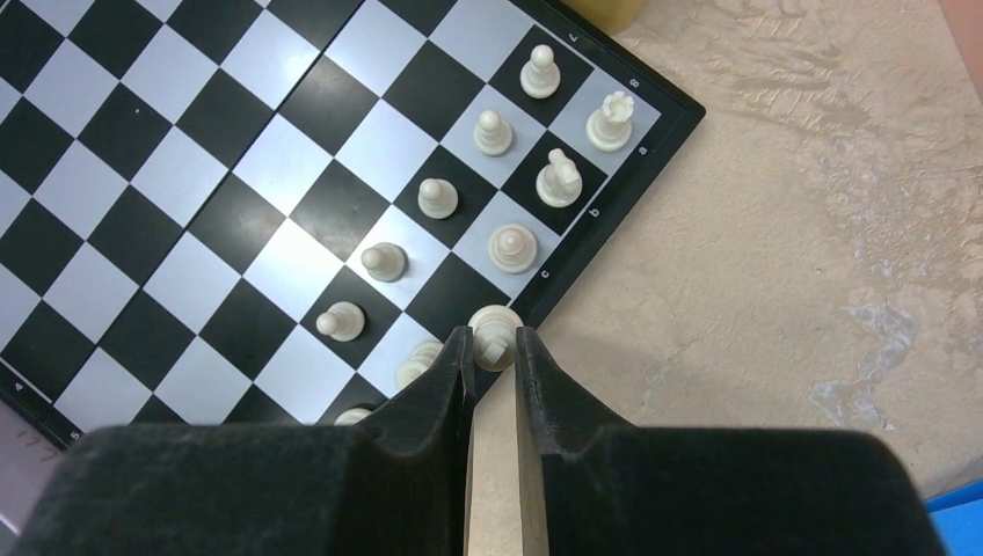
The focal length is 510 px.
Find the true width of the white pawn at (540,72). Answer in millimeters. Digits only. 15
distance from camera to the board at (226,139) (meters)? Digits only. 0.212
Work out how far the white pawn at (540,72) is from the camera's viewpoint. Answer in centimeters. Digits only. 19.0
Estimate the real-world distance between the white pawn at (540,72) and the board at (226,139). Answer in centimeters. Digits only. 13.4
